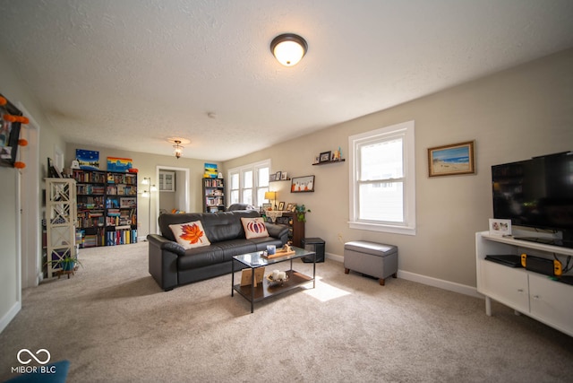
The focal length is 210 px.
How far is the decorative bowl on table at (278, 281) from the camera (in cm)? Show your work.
Edges: (266, 280), (288, 280)
Physical span ≈ 25.5 cm
Span in pixels = 288 - 266 = 22 px
Distance = focal length · physical span / span in pixels = 210 · 25.5 / 22 = 243.4 cm
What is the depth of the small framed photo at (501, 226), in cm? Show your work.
Edges: (488, 227), (511, 227)
Physical span ≈ 21.8 cm
Span in pixels = 511 - 488 = 23 px
Distance = focal length · physical span / span in pixels = 210 · 21.8 / 23 = 199.0 cm
